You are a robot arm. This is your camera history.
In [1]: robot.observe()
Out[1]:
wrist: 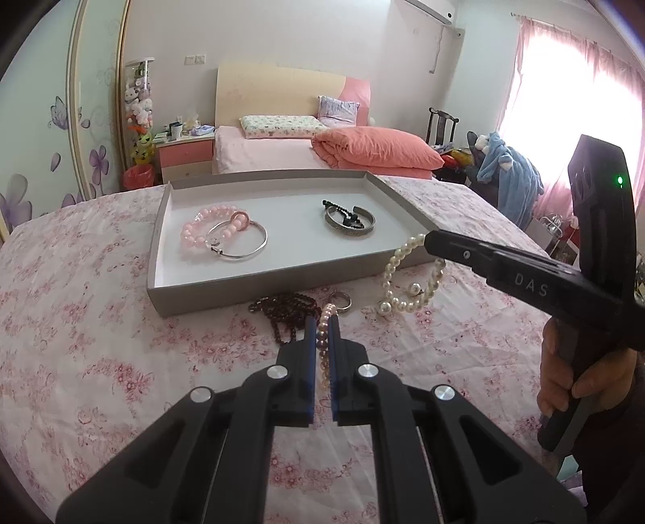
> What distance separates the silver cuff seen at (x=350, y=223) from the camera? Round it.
31 cm
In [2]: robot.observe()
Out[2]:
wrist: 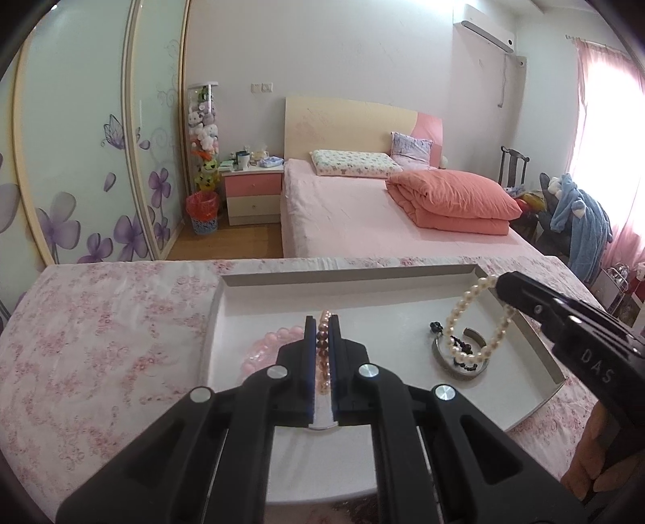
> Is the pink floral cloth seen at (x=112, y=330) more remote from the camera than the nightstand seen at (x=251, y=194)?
no
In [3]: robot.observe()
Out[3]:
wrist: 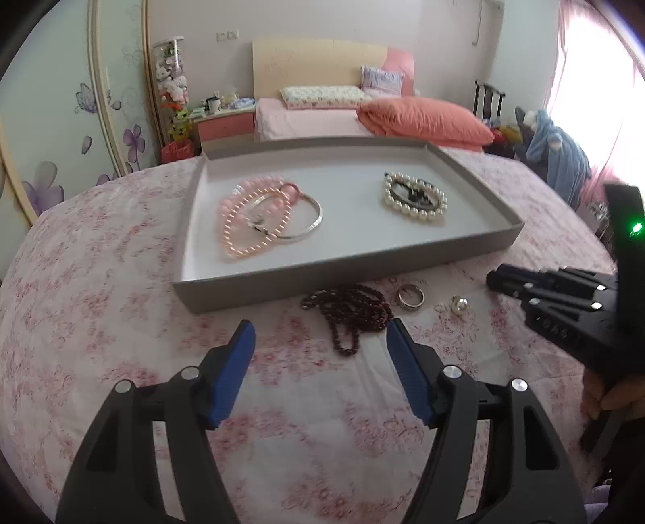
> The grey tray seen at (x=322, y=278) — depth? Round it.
16 cm
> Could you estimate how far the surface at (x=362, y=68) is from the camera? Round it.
164 cm
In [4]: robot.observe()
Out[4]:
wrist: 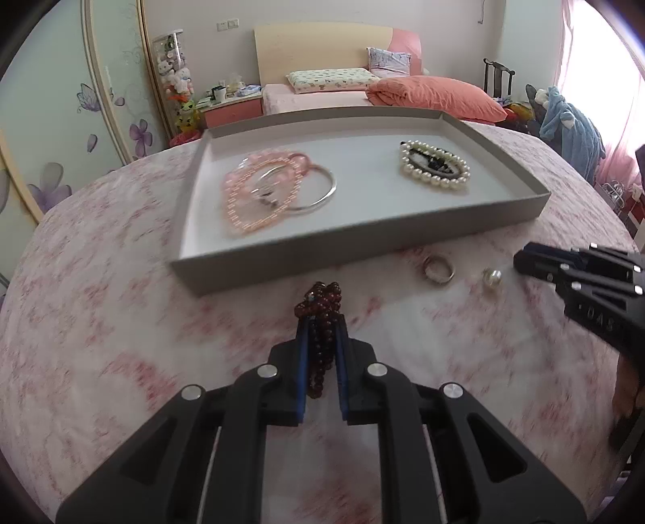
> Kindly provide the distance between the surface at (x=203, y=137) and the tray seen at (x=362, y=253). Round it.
22 cm
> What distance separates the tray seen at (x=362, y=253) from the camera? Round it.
15 cm
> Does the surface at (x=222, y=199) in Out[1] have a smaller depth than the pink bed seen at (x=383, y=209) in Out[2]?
yes
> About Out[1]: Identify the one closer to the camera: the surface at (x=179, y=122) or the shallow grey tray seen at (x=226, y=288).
the shallow grey tray seen at (x=226, y=288)
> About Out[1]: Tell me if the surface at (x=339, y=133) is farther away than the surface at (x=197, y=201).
yes
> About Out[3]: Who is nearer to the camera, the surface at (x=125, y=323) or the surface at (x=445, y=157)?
the surface at (x=125, y=323)
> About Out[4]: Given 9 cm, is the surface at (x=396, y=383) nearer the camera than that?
yes
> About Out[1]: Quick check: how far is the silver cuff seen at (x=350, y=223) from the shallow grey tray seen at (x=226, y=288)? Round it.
19 cm
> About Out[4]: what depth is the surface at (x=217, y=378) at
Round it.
11 cm
